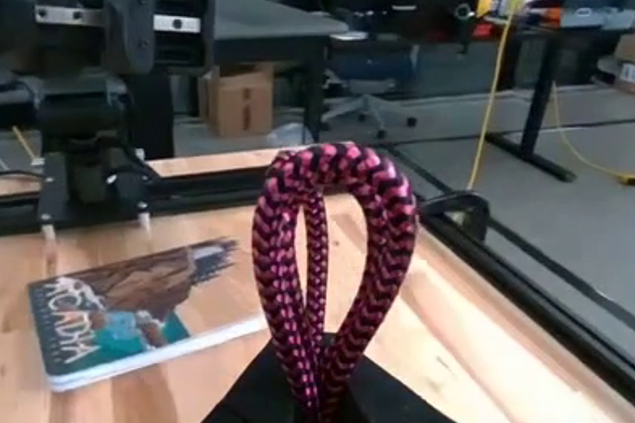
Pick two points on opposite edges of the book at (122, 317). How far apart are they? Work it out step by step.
Real size ~ 17.6 cm
Edge pixels: (40, 339), (240, 286)
Size in the image = sqrt((240 - 40)**2 + (339 - 286)**2) = 207 px
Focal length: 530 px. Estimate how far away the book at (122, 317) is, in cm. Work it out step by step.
Depth = focal length * real size / size in the image = 530 * 17.6 / 207 = 45.1 cm
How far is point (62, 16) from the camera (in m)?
0.30
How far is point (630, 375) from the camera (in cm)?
38.2
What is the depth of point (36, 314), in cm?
44.6
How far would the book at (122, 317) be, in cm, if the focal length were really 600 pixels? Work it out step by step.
Depth = focal length * real size / size in the image = 600 * 17.6 / 207 = 51.0 cm
